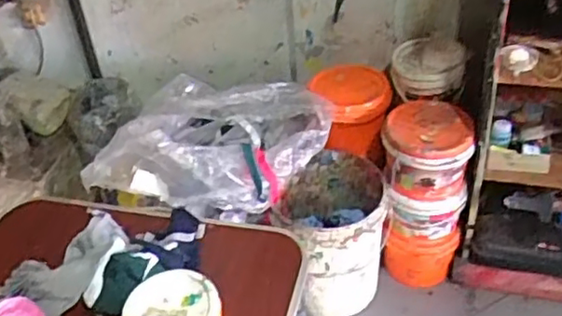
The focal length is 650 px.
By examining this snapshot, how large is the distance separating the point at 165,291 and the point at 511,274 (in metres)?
1.183

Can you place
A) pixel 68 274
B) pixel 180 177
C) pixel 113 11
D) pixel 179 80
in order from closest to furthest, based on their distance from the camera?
pixel 68 274, pixel 180 177, pixel 179 80, pixel 113 11

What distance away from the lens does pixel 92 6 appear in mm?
2060

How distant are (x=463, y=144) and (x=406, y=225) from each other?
0.910 feet

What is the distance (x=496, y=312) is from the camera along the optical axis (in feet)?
5.732

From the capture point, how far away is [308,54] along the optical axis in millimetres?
1949

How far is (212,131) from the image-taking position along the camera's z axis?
1.761 m

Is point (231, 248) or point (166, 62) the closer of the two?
point (231, 248)

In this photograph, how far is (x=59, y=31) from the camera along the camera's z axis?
210.2 centimetres

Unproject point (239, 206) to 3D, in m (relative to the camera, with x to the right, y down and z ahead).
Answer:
(-0.104, 0.119, 1.591)

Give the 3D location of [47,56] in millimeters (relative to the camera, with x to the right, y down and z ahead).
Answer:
(-802, -348, 2184)

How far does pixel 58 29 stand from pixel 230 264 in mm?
1357

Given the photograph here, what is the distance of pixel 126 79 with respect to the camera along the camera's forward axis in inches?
86.93

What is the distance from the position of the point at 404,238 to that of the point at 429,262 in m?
0.118

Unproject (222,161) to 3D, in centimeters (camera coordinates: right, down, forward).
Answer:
(-13.6, 0.9, 149.4)

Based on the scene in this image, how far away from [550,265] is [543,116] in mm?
393

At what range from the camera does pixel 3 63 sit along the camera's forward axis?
248.1 centimetres

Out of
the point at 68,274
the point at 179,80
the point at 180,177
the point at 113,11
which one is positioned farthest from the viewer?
the point at 113,11

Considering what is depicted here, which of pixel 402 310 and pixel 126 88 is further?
pixel 126 88

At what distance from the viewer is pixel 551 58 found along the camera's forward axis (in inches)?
56.21

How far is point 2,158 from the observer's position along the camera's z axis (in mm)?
2218

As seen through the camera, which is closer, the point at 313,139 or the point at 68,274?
the point at 68,274

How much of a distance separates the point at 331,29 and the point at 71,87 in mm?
975
